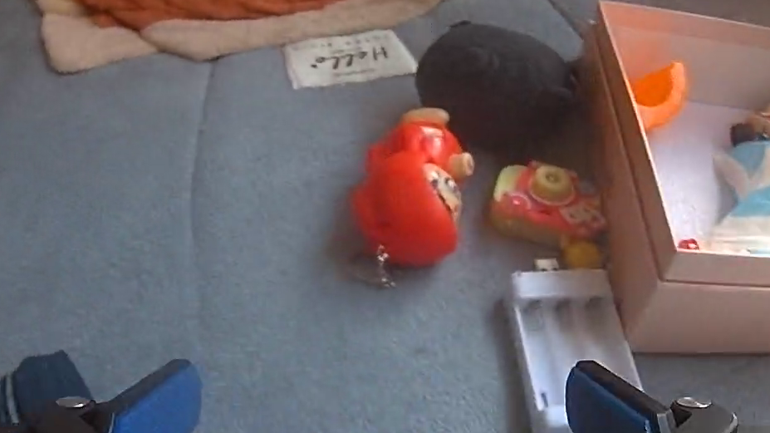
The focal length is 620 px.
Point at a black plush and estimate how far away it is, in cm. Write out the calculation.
Position in the image: (504, 89)
Opposite edges: (436, 41), (553, 132)
Span in the image = sqrt((553 - 436)^2 + (132 - 41)^2) = 148 px
True span ≈ 8.2 cm
Depth = focal length * true span / span in the image = 620 * 8.2 / 148 = 34.4 cm
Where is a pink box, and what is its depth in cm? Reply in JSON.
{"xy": [679, 299], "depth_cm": 22.5}
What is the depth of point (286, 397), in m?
0.24
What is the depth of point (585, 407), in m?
0.12
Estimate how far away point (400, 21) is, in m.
0.46
